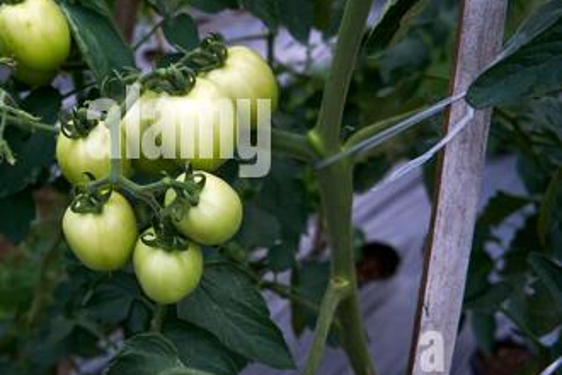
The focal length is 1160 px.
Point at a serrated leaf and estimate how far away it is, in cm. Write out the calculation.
Pixel: (143, 363)
Opposite edges: (104, 374), (179, 357)
Size in pixels = √((179 - 104)² + (374 - 357)²) = 77 px
Physical size ≈ 4.5 cm
Depth = focal length × physical size / size in pixels = 1160 × 4.5 / 77 = 67.8 cm
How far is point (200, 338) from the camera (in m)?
0.72
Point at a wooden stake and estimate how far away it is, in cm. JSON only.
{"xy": [458, 174], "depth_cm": 69.2}
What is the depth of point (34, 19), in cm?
70.5
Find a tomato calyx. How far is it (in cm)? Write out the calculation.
Pixel: (184, 193)
Opposite edges: (172, 220), (196, 173)
Size in pixels = √((196 - 172)² + (220 - 173)²) = 53 px
Physical size ≈ 2.9 cm
Depth = focal length × physical size / size in pixels = 1160 × 2.9 / 53 = 63.5 cm
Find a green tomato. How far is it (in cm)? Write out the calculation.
Pixel: (183, 126)
Opposite edges: (125, 128), (234, 125)
Size in pixels = √((234 - 125)² + (128 - 125)²) = 109 px
Physical size ≈ 6.0 cm
Depth = focal length × physical size / size in pixels = 1160 × 6.0 / 109 = 63.9 cm
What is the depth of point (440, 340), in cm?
71.2
